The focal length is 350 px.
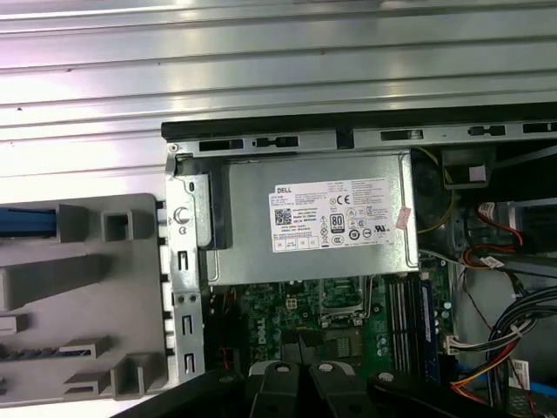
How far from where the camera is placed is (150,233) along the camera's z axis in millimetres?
368

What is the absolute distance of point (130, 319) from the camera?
0.363 m

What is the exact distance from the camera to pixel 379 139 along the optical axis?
21.4 centimetres

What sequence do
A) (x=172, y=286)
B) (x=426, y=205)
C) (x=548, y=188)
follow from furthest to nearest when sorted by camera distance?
(x=426, y=205) > (x=548, y=188) > (x=172, y=286)

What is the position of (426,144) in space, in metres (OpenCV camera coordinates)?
(0.094, -0.043, 0.216)

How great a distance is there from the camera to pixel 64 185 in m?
0.375

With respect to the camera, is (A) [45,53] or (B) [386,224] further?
(A) [45,53]

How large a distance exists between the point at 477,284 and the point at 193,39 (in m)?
0.416

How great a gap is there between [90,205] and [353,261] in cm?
29.2

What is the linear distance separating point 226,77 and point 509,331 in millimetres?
379

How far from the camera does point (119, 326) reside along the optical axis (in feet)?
1.189

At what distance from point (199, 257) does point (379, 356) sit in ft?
0.808

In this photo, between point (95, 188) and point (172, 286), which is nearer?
point (172, 286)

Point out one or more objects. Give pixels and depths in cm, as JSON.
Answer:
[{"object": "power supply", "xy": [314, 217], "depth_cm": 22.0}, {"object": "table", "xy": [261, 51], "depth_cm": 38.6}]

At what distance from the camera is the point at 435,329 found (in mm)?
338

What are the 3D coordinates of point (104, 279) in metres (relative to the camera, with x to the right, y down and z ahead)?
(-0.183, 0.071, 0.364)

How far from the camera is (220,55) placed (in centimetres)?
38.5

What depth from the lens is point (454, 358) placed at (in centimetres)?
34.0
